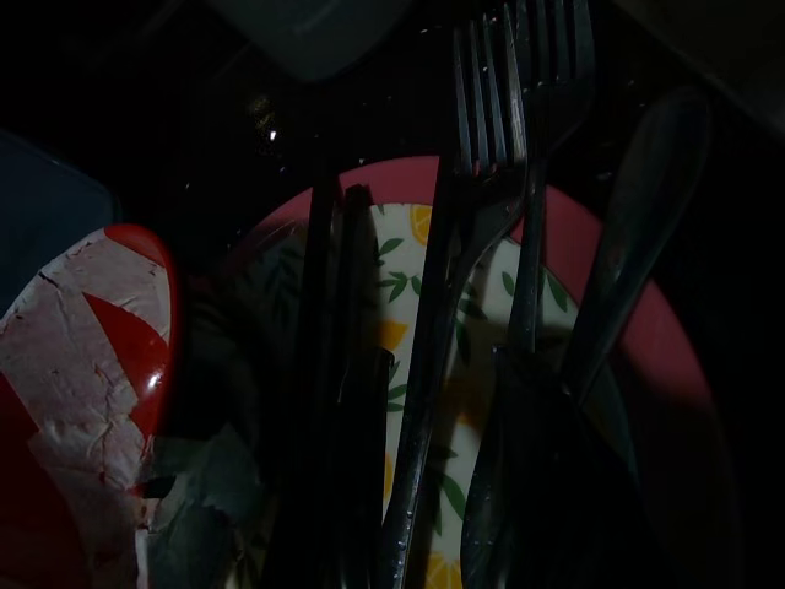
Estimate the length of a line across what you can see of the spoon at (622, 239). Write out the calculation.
True size ≈ 1.3 cm
Endpoints: (602, 231), (658, 256)
Size in pixels = √((658 - 602)² + (256 - 231)²) = 61 px
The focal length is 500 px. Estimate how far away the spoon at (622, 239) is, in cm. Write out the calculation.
Depth = focal length × true size / size in pixels = 500 × 1.3 / 61 = 10.7 cm
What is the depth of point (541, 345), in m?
0.126
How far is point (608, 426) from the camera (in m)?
0.110
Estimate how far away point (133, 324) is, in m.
0.189
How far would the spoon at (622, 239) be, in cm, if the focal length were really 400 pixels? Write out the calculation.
Depth = focal length × true size / size in pixels = 400 × 1.3 / 61 = 8.5 cm
